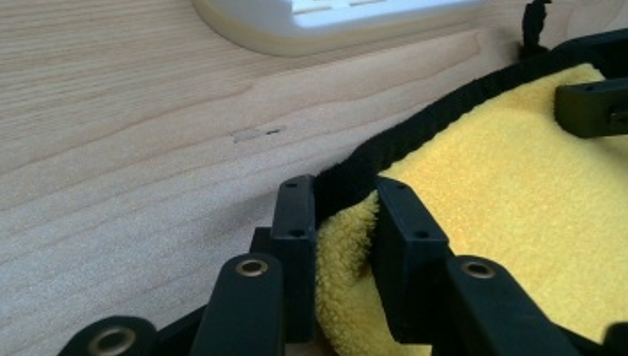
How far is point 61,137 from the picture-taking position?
0.108 metres

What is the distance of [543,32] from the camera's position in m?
0.229

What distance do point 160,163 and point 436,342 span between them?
0.287 ft

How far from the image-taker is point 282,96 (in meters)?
0.142

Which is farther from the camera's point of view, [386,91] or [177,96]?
[386,91]

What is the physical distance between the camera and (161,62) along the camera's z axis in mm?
134

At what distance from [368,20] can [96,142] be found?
0.115 meters

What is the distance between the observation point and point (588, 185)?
149 millimetres

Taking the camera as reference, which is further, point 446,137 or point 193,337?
point 446,137

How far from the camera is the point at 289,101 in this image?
0.141 meters

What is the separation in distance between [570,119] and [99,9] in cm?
18.9

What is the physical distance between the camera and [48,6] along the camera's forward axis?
132 millimetres

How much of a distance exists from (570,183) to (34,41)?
0.638 feet

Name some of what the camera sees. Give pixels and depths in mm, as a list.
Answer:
- rack (345, 9): 156 mm
- raised towel (529, 206): 127 mm

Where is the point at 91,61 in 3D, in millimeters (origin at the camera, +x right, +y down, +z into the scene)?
(-74, -39, 125)

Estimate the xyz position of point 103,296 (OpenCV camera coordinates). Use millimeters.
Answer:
(-51, 29, 90)

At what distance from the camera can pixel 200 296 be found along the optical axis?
0.317 feet

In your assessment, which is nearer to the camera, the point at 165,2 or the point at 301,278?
the point at 301,278
